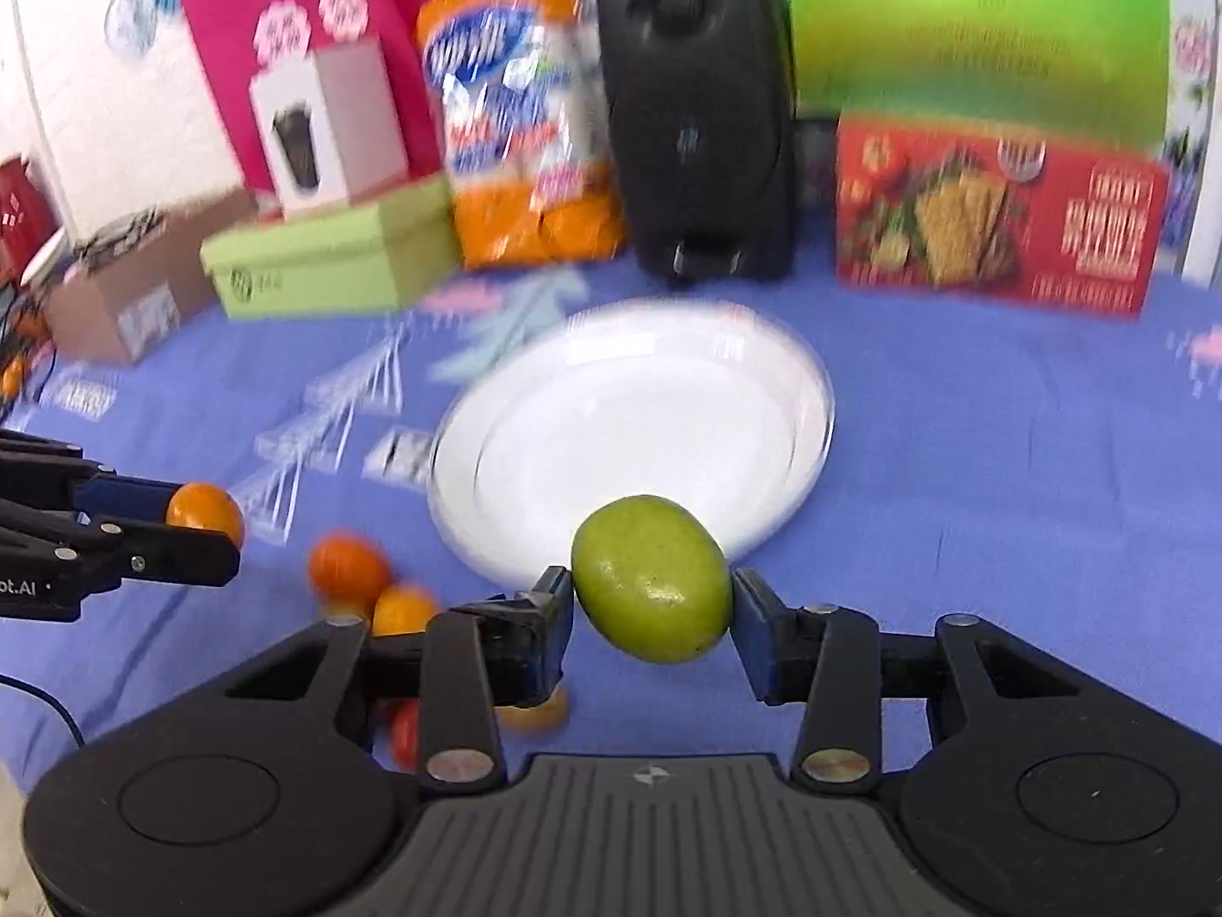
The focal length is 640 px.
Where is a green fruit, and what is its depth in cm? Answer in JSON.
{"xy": [650, 575], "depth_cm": 12.6}
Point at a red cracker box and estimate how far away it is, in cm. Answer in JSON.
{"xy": [1022, 218], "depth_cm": 34.0}
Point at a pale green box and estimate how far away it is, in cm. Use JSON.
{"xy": [373, 257], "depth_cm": 46.9}
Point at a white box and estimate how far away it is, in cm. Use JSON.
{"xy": [324, 108], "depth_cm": 44.6}
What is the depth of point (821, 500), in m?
0.285
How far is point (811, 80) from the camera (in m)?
0.382
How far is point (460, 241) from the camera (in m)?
0.515
